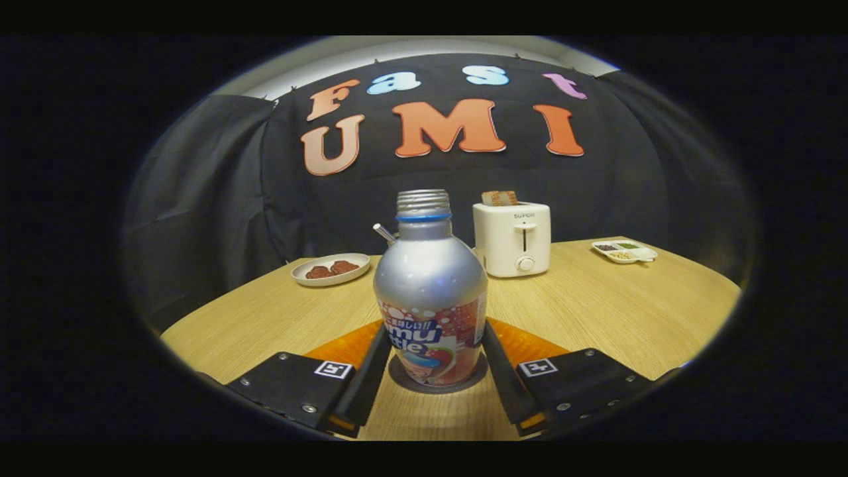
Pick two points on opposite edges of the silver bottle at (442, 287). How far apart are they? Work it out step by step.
True size ≈ 6.0 cm
Edges: (374, 287), (486, 287)
Apparent size = 486 - 374 = 112 px
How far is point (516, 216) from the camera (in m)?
0.361
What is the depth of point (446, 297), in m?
0.101
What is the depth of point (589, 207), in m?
0.630
